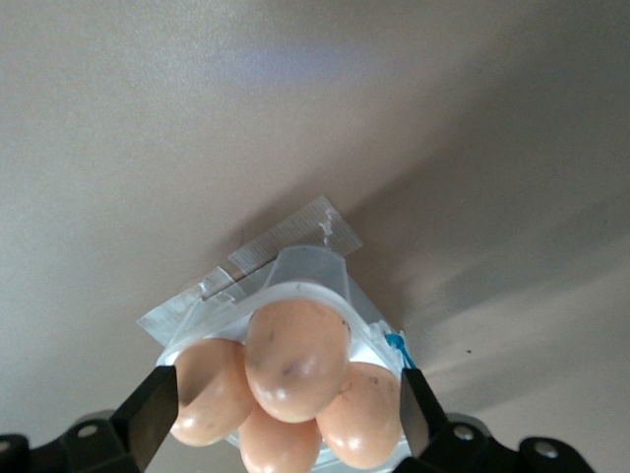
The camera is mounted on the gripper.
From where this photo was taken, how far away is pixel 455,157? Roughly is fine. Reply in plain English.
Pixel 455,157 appears at a camera distance of 15 centimetres.
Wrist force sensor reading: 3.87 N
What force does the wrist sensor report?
3.87 N
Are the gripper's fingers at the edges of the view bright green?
No, the gripper's fingers are black.
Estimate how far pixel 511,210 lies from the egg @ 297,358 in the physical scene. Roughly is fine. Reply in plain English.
Going straight from the egg @ 297,358 to pixel 511,210 covers 10 centimetres.
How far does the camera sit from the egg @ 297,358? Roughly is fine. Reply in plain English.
The egg @ 297,358 has a depth from the camera of 13 centimetres.
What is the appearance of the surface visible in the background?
The background is a plain, smooth, greyish-beige surface with shadows cast across it.
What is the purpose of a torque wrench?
A torque wrench is used to tighten a fastener to a specified torque.
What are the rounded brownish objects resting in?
They are resting in a translucent plastic container.
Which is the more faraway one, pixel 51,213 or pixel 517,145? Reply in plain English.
Between pixel 51,213 and pixel 517,145, the one lying at greater depth is pixel 51,213.
